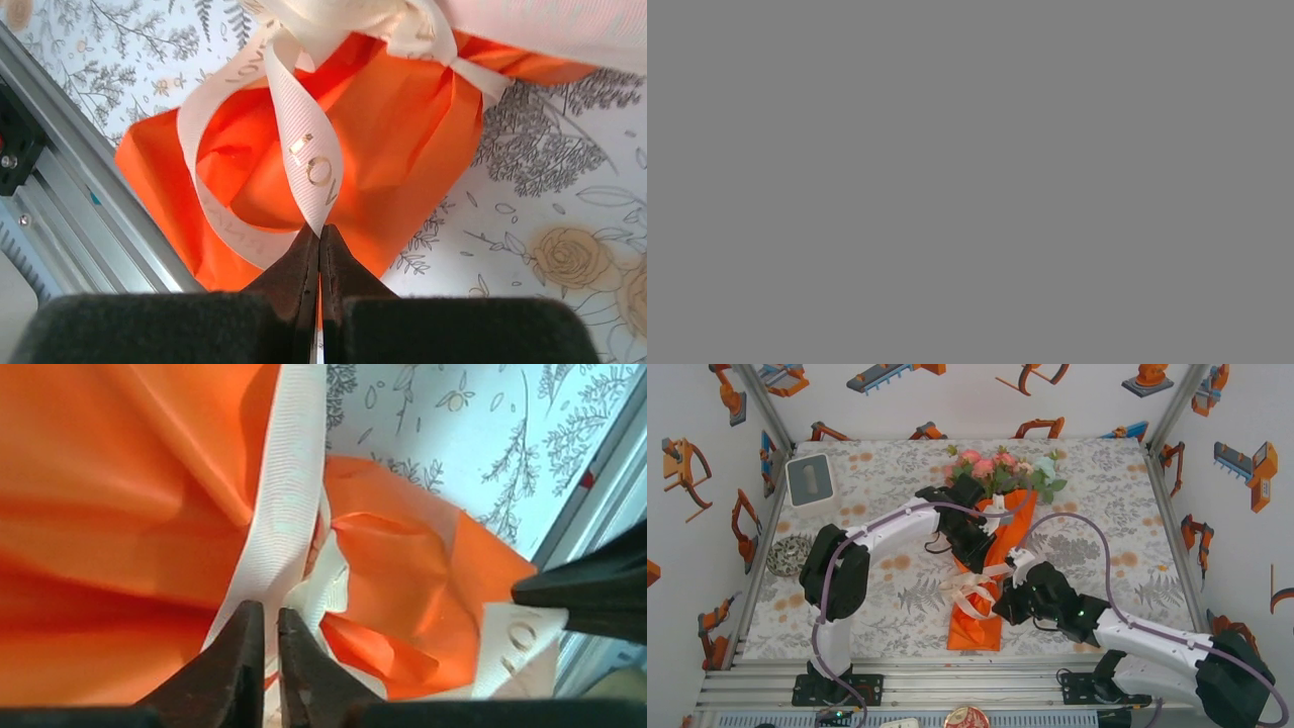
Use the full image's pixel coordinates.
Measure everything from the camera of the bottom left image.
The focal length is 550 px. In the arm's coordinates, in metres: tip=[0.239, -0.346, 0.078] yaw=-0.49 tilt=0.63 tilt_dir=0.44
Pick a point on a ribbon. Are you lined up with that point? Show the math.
Ribbon: at (293, 462)
Where the gripper would land if lowered vertically: (263, 609)
Error right in the image ≈ 0.010 m
Error up in the image ≈ 0.041 m
Image right, in the arm's axes = (cos(yaw), sin(yaw)) = (cos(-0.49), sin(-0.49)) = (0.882, -0.471)
Image up, in the arm's axes = (-sin(yaw), cos(yaw)) = (0.471, 0.882)
Move = error right × image right + error up × image up = 0.010 × (0.882, -0.471) + 0.041 × (0.471, 0.882) = (0.028, 0.031) m
Goal = tip + move = (0.239, -0.346) + (0.028, 0.031) = (0.267, -0.315) m
Length of the move = √(0.028² + 0.031²) = 0.042 m
Lined up (within 0.02 m)? 0.042 ≥ 0.02, so no
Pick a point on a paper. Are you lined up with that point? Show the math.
Paper: at (34, 420)
Where the gripper would land if lowered vertically: (263, 609)
Error right in the image ≈ -0.051 m
Error up in the image ≈ 0.050 m
Image right, in the arm's axes = (cos(yaw), sin(yaw)) = (cos(-0.49), sin(-0.49)) = (0.882, -0.471)
Image up, in the arm's axes = (-sin(yaw), cos(yaw)) = (0.471, 0.882)
Move = error right × image right + error up × image up = -0.051 × (0.882, -0.471) + 0.050 × (0.471, 0.882) = (-0.021, 0.068) m
Goal = tip + move = (0.239, -0.346) + (-0.021, 0.068) = (0.218, -0.278) m
Length of the move = √((-0.021)² + 0.068²) = 0.071 m
Lined up (within 0.02 m)? 0.071 ≥ 0.02, so no
